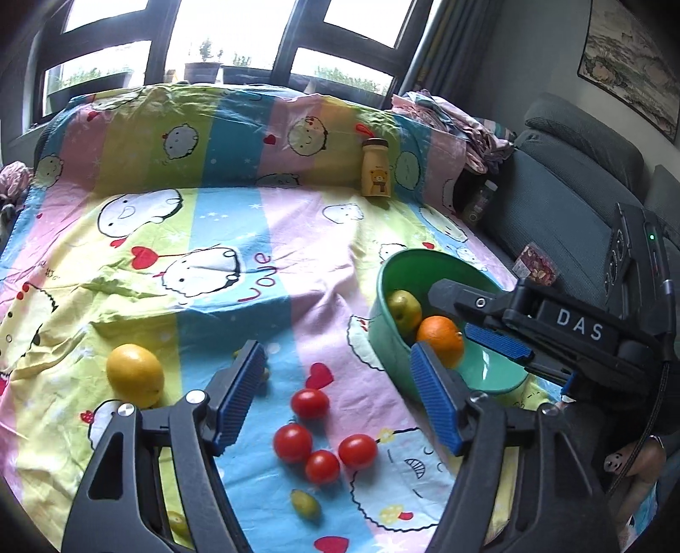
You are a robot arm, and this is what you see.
Q: From this vantage point, how far off is the point at x=169, y=234?
A: I'd estimate 30.8 centimeters.
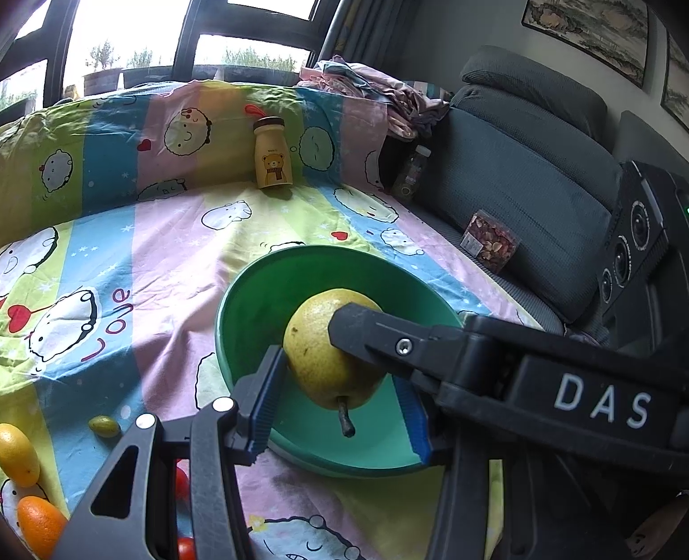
Q: From this vantage point, how far off is the point at x=495, y=229?
A: I'd estimate 51.6 centimeters.
